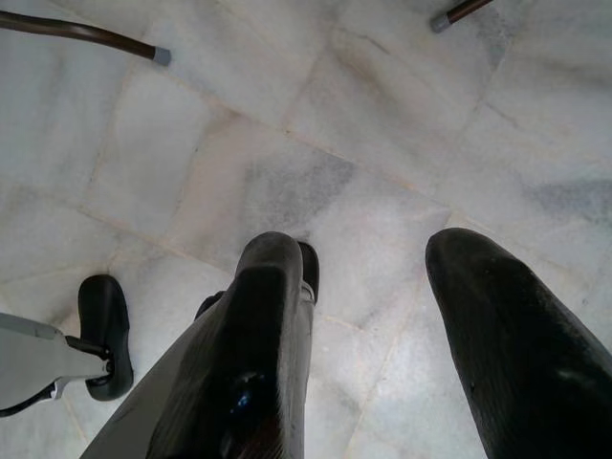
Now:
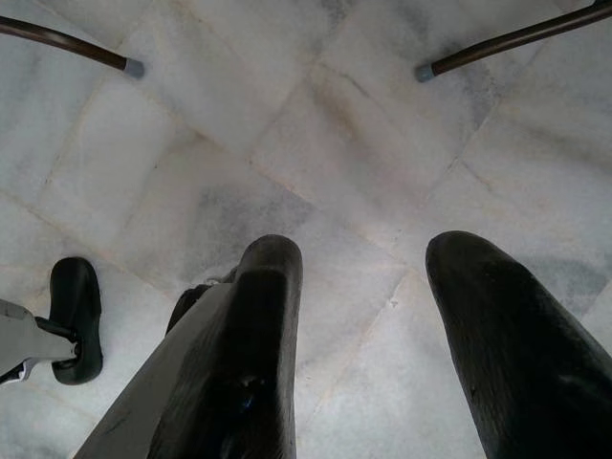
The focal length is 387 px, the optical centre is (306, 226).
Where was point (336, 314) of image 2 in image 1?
[391, 264]
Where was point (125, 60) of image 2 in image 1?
[154, 48]
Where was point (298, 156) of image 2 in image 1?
[332, 119]
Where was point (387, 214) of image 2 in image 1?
[424, 162]
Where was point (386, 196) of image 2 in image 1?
[421, 145]
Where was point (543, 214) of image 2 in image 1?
[568, 141]
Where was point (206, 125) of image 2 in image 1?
[239, 102]
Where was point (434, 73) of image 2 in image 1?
[450, 21]
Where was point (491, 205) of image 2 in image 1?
[519, 139]
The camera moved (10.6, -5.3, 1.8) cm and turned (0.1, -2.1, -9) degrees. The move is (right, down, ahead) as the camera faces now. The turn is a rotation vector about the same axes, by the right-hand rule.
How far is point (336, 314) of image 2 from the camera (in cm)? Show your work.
Same point in image 1: (391, 264)
Lens distortion: small
With the camera's turn undone = (391, 264) rotated by (-0.1, 2.1, 9) degrees = (399, 279)
Parallax in x = 399 − 336 = 63 px
Pixels from centre = 399 − 306 = 93 px
Depth = (focal length × move right − pixels from centre × move ahead) ÷ parallax = (387 × 10.6 − 93 × 1.8) ÷ 63 = (4102.2 − 167.4) ÷ 63 = 3934.8 ÷ 63 = 62.5 cm
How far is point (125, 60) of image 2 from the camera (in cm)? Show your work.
Same point in image 1: (154, 48)
Lens distortion: small
With the camera's turn undone = (154, 48) rotated by (-0.1, 2.1, 9) degrees = (199, 31)
Parallax in x = 199 − 125 = 74 px
Pixels from centre = 199 − 306 = -107 px
Depth = (focal length × move right − pixels from centre × move ahead) ÷ parallax = (387 × 10.6 − (-107) × 1.8) ÷ 74 = (4102.2 − (-192.6)) ÷ 74 = 4294.8 ÷ 74 = 58.0 cm
